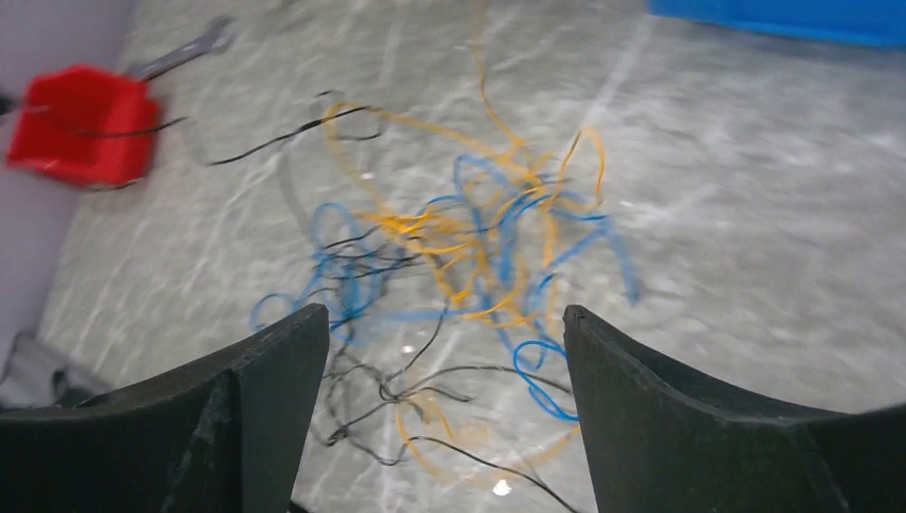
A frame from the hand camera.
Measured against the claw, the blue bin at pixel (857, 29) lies right.
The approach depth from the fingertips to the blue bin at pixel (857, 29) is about thirteen centimetres.
